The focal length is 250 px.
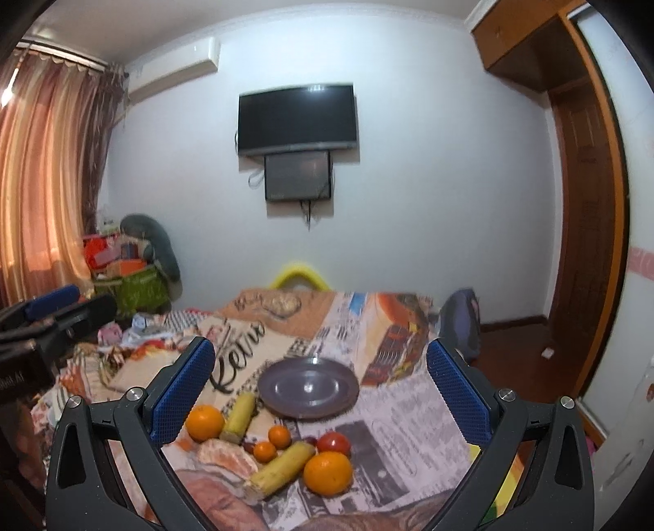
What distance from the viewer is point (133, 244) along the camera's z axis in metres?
1.36

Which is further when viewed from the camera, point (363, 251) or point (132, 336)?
point (363, 251)

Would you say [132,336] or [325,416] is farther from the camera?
[132,336]

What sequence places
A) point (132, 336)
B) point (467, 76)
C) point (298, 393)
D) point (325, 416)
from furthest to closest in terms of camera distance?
point (467, 76), point (132, 336), point (298, 393), point (325, 416)

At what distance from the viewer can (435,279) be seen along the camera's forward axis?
5.101 feet

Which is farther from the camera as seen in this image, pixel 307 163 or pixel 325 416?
pixel 307 163

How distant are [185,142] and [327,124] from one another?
100.3 cm

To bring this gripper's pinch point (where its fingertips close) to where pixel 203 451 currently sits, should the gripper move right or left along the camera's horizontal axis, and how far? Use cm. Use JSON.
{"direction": "left", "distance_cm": 17.1}

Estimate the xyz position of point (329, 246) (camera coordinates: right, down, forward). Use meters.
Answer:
(0.057, -0.148, 1.551)

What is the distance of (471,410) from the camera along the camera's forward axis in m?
0.07

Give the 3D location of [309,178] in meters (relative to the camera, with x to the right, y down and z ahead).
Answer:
(-0.059, -0.529, 1.385)

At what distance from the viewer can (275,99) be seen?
1.28 meters

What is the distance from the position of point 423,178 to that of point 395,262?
0.56 meters

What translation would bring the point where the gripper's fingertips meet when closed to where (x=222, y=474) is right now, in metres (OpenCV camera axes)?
(-0.134, 0.242, 0.112)

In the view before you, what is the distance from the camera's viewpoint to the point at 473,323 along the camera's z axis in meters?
1.33

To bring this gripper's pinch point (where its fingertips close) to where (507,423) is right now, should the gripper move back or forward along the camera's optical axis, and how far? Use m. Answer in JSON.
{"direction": "back", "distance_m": 0.078}

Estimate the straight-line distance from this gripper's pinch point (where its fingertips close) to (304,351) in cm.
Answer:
50.2

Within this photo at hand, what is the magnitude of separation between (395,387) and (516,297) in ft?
5.86

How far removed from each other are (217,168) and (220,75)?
2.421 ft

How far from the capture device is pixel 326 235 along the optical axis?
5.041 feet

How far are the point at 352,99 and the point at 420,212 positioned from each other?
32.29 inches

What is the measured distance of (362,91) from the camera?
4.256 ft

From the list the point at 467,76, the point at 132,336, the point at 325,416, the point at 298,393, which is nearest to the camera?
the point at 325,416

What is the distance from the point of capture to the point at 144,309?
4.450 ft

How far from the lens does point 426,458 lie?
0.27 metres

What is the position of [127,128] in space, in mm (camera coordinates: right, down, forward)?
(-1620, -1202, 1407)

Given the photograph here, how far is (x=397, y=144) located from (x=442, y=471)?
1580 mm
